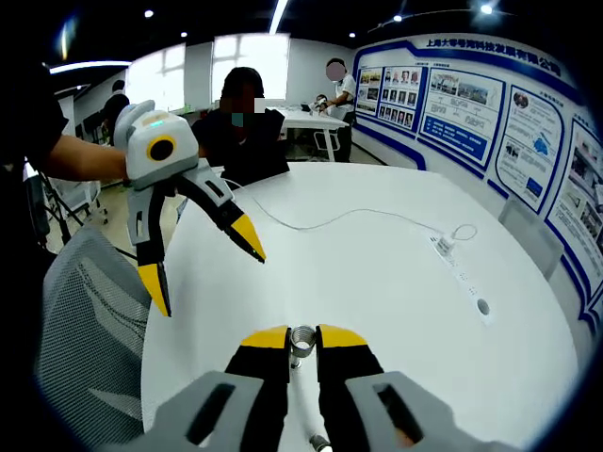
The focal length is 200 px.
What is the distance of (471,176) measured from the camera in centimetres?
152.4

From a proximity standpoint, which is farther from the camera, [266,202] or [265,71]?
[265,71]

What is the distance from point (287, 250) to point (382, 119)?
3571mm

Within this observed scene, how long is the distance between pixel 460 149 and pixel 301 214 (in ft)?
7.485

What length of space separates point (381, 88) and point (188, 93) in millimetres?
3866

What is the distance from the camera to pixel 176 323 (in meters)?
0.218

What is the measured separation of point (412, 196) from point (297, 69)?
4214 mm

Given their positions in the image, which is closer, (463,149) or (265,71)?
(463,149)

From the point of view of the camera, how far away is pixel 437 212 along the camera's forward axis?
0.529 meters

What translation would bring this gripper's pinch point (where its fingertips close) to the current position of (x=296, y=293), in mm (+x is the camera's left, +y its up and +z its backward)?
(17, -28, -161)

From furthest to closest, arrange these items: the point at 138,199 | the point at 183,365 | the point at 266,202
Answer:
the point at 266,202, the point at 183,365, the point at 138,199

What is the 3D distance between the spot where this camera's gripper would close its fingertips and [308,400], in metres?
0.134

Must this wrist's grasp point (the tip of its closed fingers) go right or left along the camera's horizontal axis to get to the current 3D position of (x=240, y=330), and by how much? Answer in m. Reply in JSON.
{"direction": "left", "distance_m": 0.088}

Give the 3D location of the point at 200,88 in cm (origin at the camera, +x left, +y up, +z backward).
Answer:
(220.9, 304.8, -294.5)

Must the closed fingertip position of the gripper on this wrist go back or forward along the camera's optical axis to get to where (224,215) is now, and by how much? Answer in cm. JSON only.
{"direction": "forward", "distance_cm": 5.5}

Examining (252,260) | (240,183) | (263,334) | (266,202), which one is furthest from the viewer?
(240,183)

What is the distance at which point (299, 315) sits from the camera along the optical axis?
0.843 ft

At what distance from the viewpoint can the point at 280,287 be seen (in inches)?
11.50

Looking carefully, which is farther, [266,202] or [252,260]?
[266,202]

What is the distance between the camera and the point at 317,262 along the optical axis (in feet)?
1.113

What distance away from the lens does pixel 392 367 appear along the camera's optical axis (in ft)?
0.646

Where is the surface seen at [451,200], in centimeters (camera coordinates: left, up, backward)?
(-58.9, 13.2, -63.1)

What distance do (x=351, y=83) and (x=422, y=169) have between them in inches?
59.36

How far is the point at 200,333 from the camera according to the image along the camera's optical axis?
215mm

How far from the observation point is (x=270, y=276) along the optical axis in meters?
0.307

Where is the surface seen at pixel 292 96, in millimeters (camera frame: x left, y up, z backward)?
(260, 2917, -3522)

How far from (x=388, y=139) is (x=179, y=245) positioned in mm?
3463
